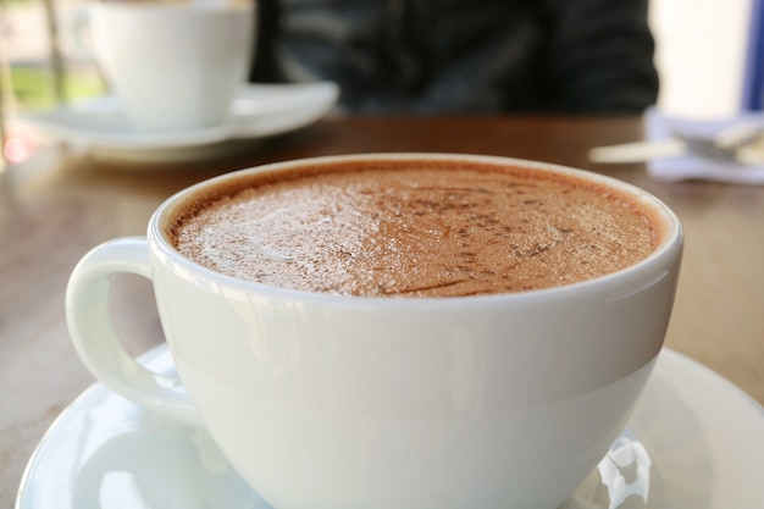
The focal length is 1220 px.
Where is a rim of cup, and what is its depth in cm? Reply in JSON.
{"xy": [554, 292], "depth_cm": 21.2}
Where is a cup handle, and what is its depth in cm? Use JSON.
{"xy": [105, 335], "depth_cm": 26.4}
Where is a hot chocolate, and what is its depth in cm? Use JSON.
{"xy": [415, 227], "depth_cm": 25.7}
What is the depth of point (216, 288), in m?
0.22
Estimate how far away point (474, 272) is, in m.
0.23
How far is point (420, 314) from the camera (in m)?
0.21
